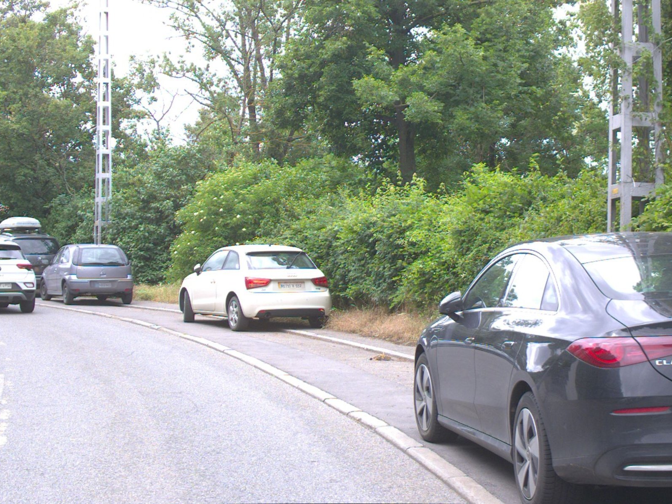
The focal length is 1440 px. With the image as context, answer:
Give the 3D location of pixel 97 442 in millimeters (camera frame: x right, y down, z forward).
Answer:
(-1798, 1432, 10865)

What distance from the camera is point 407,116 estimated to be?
30414mm

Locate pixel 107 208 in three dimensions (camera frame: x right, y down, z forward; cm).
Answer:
(-623, -117, 3918)

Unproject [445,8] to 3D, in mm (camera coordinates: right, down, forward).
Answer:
(2215, -4903, 29172)

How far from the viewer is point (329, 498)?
855 centimetres

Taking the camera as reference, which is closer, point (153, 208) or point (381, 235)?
point (381, 235)

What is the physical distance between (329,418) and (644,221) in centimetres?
374

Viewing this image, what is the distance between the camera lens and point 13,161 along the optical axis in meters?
41.4

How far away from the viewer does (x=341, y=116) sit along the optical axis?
29595mm

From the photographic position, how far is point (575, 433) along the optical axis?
22.9 feet

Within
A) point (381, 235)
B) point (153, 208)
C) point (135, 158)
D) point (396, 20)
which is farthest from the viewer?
point (135, 158)

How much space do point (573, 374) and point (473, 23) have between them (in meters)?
24.1

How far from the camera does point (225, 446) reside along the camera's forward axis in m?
10.7

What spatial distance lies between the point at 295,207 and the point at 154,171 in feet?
25.7

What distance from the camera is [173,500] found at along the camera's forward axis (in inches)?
339

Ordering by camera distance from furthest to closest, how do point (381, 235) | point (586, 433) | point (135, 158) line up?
point (135, 158)
point (381, 235)
point (586, 433)

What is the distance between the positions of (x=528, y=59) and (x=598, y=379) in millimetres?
21935

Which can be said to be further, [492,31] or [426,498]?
[492,31]

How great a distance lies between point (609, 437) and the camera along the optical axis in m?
6.75

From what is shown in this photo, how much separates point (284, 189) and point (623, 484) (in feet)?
93.3

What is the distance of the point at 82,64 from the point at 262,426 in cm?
3235

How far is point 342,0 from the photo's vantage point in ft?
94.0

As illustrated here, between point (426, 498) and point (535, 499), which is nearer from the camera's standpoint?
point (535, 499)
